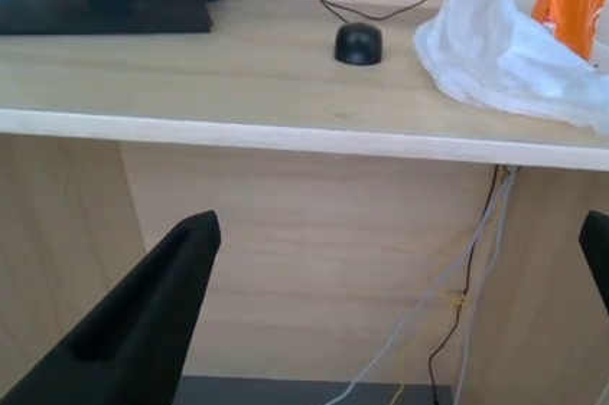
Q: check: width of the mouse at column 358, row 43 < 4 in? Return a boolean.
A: true
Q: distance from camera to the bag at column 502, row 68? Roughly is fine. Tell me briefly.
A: Close to 13 in.
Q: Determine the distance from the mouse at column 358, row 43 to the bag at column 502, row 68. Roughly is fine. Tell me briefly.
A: It's about 8 in.
